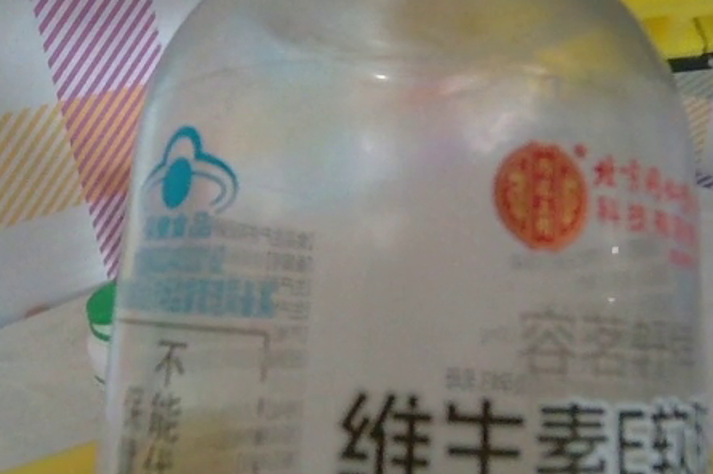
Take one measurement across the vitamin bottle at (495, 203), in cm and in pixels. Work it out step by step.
Actual size ≈ 5.5 cm
Opposite edges: (130, 203), (697, 203)
Apparent size = 697 − 130 = 567 px
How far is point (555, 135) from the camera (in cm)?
5.3
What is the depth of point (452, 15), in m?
0.056
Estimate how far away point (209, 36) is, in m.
0.063
